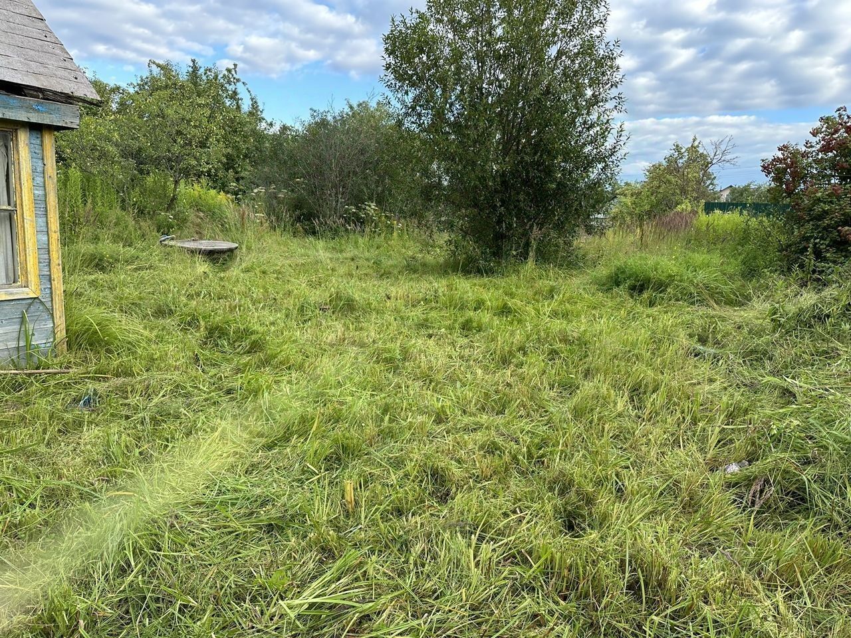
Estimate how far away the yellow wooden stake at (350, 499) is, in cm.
209.8
